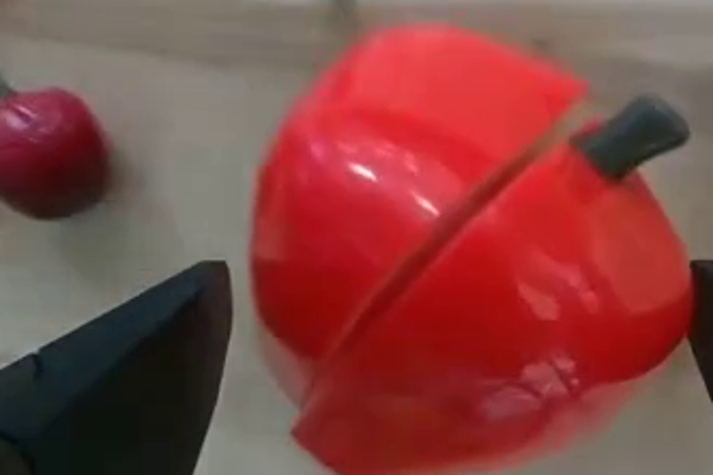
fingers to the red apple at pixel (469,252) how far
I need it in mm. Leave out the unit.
32
